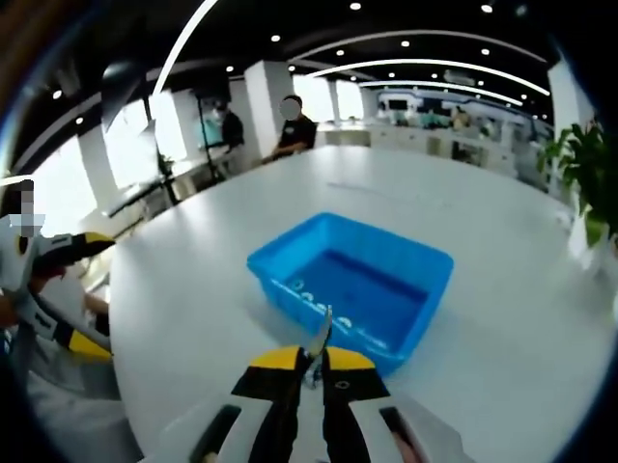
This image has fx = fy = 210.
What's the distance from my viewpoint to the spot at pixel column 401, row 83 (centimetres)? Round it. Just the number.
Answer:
355
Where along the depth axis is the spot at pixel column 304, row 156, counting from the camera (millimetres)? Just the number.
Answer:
872
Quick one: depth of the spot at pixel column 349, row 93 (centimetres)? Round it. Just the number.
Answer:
435
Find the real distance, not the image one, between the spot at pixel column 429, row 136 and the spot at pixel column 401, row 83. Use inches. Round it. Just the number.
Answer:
130
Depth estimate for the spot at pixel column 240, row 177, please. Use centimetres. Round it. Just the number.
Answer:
73
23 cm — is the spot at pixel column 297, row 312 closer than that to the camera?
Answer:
Yes.
